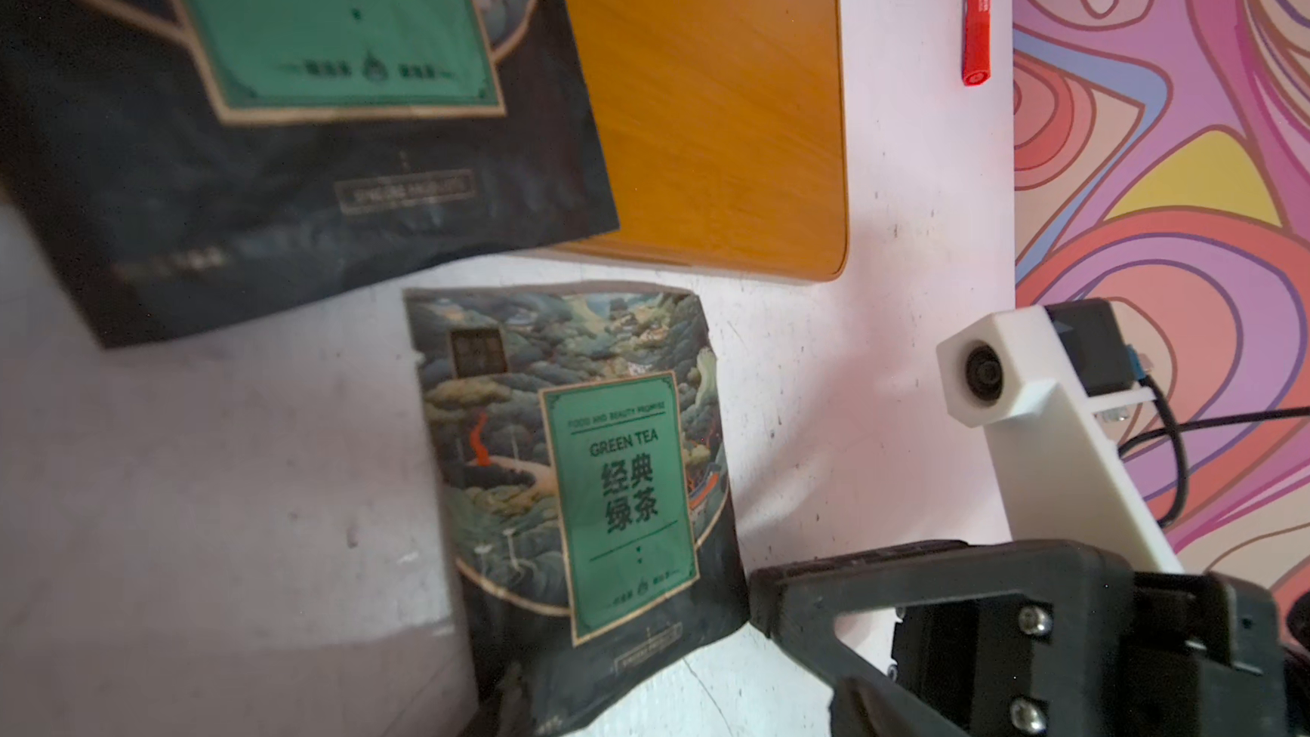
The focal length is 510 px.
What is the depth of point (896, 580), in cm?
13.0
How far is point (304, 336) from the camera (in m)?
0.076
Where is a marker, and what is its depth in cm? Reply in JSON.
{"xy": [978, 41], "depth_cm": 33.3}
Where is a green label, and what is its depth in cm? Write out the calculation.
Position in the image: (611, 421)
Edge pixels: (607, 382), (638, 611)
Size in the image = sqrt((638 - 607)^2 + (611 - 382)^2) = 231 px
Actual size ≈ 5.1 cm
Depth = focal length * actual size / size in the image = 510 * 5.1 / 231 = 11.3 cm
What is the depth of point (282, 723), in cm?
7.4
